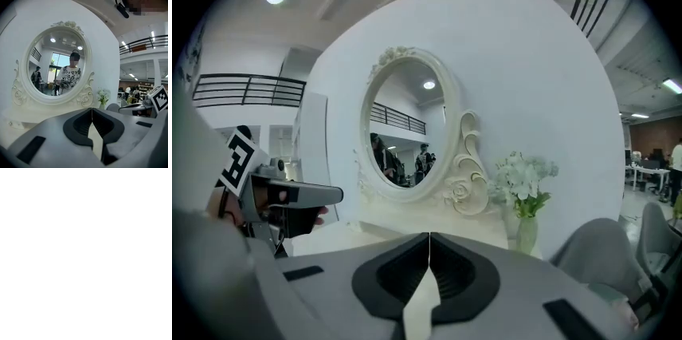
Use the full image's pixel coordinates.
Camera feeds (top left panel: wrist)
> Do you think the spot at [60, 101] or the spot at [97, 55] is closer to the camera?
The spot at [60, 101]
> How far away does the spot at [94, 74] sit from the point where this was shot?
17.7 in
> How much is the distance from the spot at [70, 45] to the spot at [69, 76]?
10.0 in
